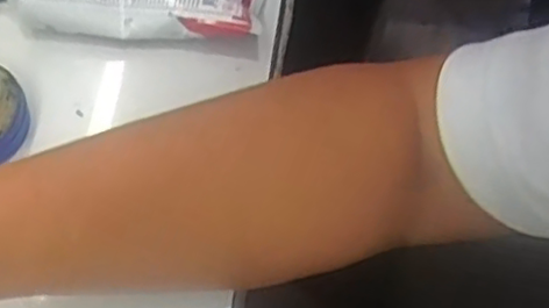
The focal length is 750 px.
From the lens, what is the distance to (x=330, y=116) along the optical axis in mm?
345

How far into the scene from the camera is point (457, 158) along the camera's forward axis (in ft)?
1.12

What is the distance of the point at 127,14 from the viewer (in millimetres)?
421

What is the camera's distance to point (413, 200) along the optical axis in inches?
14.04

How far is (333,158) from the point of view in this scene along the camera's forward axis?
33.6 centimetres

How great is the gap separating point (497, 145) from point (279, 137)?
0.09 meters

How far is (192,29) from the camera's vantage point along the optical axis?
419 mm

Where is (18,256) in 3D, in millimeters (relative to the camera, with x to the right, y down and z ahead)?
(-95, 38, 267)

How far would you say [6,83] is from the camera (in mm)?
403

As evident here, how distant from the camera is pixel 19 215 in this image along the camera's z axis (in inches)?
10.41

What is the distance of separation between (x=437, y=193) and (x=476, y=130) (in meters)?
0.04

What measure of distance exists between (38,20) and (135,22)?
5.7 cm

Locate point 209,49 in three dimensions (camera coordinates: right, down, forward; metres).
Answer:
(-0.037, -0.060, 0.427)

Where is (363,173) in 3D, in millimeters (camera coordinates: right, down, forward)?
(39, 9, 338)

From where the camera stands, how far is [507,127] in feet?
1.06
